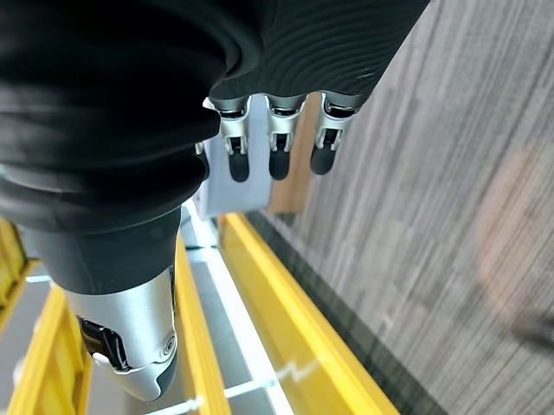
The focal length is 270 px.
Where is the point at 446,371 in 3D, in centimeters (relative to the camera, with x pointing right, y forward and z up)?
(37.6, 56.5, -31.1)

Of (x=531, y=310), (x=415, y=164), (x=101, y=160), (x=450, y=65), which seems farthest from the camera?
(x=415, y=164)

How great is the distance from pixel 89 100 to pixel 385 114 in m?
0.699

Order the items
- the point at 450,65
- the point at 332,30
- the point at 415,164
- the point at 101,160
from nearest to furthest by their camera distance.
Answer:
the point at 101,160
the point at 332,30
the point at 450,65
the point at 415,164

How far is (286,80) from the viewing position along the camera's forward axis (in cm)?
9.3

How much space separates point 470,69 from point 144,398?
63.5cm

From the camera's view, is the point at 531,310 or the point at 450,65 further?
the point at 450,65

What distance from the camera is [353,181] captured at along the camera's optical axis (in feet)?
2.431

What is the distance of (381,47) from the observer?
0.082 m

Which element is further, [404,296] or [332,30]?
[404,296]

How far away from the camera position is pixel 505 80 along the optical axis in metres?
0.428

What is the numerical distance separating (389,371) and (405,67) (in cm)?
71.4

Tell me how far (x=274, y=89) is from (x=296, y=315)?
0.742 meters

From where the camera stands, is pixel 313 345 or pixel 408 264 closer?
pixel 408 264

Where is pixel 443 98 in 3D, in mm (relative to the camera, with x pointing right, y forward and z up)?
(337, 514, 229)

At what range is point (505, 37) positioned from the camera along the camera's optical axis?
41.9 centimetres

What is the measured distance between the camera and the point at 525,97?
41.0 cm

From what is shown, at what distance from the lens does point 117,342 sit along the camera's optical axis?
0.242ft

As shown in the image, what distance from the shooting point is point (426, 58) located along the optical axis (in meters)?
0.535

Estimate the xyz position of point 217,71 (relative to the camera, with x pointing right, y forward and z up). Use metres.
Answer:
(-0.010, 0.060, 0.033)

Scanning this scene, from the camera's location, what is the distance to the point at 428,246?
0.573m

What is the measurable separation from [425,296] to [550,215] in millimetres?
267

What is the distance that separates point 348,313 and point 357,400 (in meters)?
0.270
